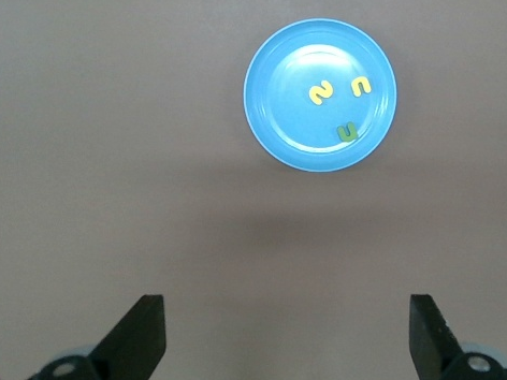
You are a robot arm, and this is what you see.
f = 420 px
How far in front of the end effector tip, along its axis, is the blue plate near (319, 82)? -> Counting only the direction the gripper points, the blue plate near (319, 82) is ahead of the jaw tips by 39.9 centimetres.
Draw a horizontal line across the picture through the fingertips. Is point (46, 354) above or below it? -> Point (46, 354) appears below the fingertips in the picture.
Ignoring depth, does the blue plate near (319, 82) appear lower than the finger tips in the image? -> No.
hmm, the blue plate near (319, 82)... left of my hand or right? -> Relative to the end effector, the blue plate near (319, 82) falls on the right.
